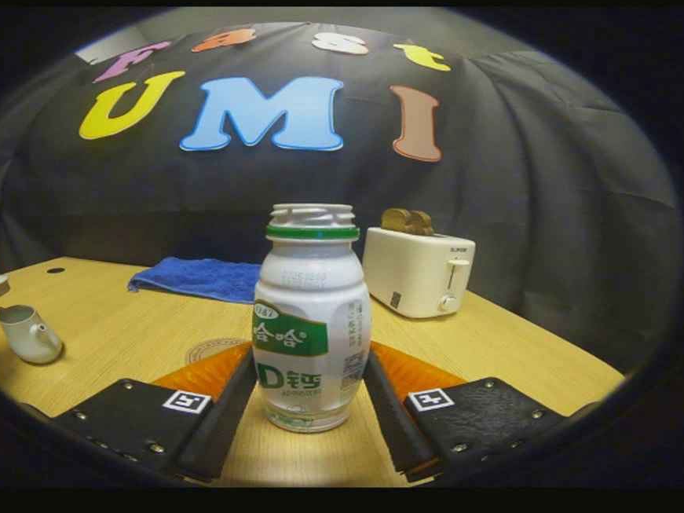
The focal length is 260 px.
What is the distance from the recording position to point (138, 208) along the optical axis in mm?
457

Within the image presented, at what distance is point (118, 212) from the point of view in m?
0.448

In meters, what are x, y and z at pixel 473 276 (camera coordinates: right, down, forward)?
(0.341, 0.050, 0.601)

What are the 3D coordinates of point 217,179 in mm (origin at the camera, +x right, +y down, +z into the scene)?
(-254, -189, 476)

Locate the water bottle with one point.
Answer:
[311,318]

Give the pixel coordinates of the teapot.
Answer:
(29,332)

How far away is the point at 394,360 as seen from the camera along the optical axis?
0.121 m

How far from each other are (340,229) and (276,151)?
18.14 inches

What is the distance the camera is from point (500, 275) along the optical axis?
604 mm

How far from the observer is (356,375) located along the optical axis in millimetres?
126

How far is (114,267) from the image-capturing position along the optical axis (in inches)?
17.42

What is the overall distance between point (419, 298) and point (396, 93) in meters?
0.526

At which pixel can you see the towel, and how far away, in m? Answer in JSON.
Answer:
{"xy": [199, 277], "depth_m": 0.406}

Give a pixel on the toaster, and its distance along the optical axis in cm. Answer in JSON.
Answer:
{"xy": [418, 271], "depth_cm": 37.0}

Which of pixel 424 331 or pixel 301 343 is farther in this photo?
pixel 424 331

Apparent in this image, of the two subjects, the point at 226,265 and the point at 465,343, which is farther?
the point at 226,265

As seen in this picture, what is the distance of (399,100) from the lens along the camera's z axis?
50.2 cm

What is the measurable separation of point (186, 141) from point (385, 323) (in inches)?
22.55

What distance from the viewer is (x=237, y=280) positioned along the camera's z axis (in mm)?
424

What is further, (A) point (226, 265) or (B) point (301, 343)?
(A) point (226, 265)

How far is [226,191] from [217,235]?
0.110 m
